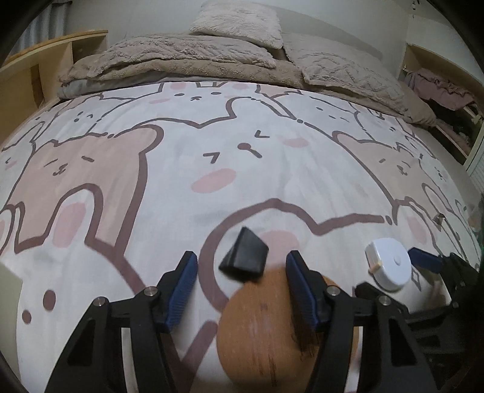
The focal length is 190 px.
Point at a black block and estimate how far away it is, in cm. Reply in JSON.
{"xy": [244, 262], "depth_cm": 10.9}
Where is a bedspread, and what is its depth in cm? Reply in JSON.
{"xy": [115, 182], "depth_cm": 17.4}
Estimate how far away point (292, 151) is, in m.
0.230
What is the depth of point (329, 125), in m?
0.319
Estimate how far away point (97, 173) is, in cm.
18.1
